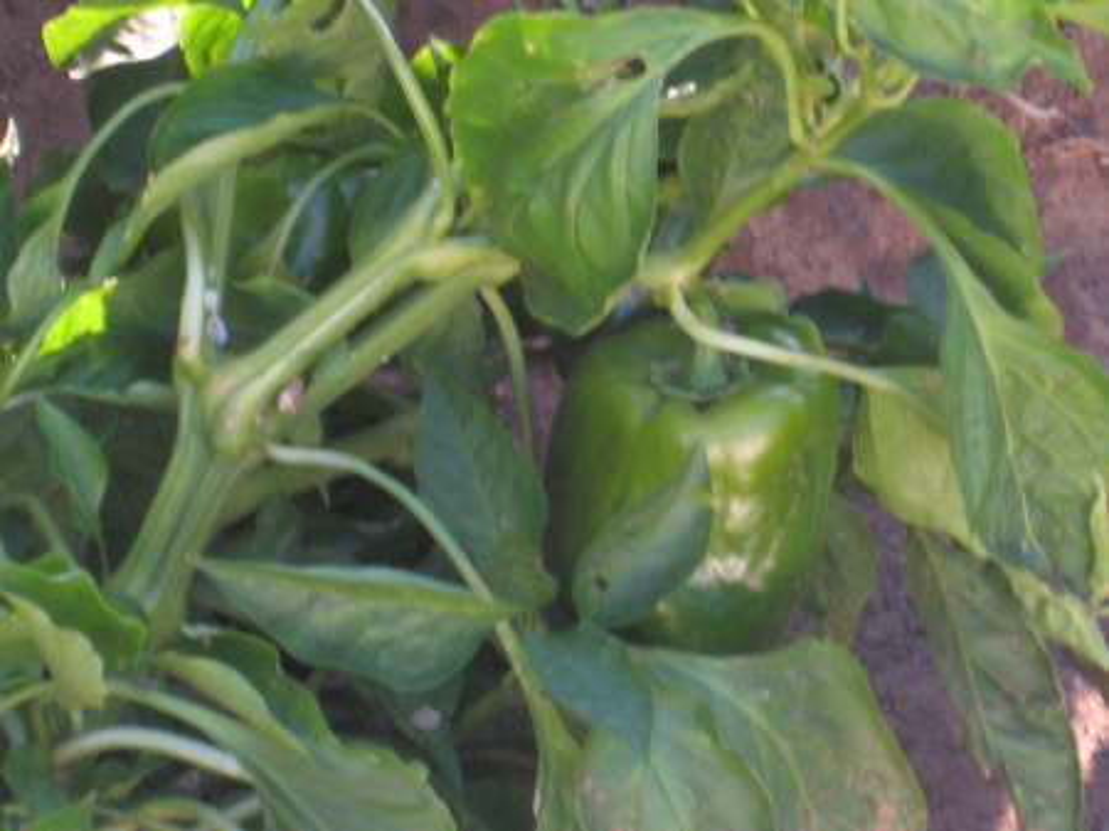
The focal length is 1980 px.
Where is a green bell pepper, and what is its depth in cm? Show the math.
Position in the image: (745, 467)
Endpoints: (639, 324), (775, 639)
Size in the image = sqrt((775 - 639)**2 + (639 - 324)**2) = 343 px
Real size ~ 10.1 cm
Depth = focal length * real size / size in the image = 1980 * 10.1 / 343 = 58.3 cm
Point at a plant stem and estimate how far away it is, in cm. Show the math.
Position in the image: (437, 536)
Endpoints: (279, 445), (543, 701)
Size in the image = sqrt((543 - 279)**2 + (701 - 445)**2) = 368 px
Real size ~ 9.8 cm
Depth = focal length * real size / size in the image = 1980 * 9.8 / 368 = 52.7 cm
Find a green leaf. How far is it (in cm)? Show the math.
Position in the image: (570, 144)
Endpoints: (550, 321), (585, 18)
Size in the image = sqrt((585 - 550)**2 + (321 - 18)**2) = 305 px
Real size ~ 7.6 cm
Depth = focal length * real size / size in the image = 1980 * 7.6 / 305 = 49.3 cm
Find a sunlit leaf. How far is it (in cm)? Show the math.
Position in the image: (361, 617)
Endpoints: (198, 565), (479, 642)
Size in the image = sqrt((479 - 198)**2 + (642 - 565)**2) = 291 px
Real size ~ 7.3 cm
Depth = focal length * real size / size in the image = 1980 * 7.3 / 291 = 49.7 cm
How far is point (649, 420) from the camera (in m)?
0.57
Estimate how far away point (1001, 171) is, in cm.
53.2
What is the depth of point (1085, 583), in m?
0.50
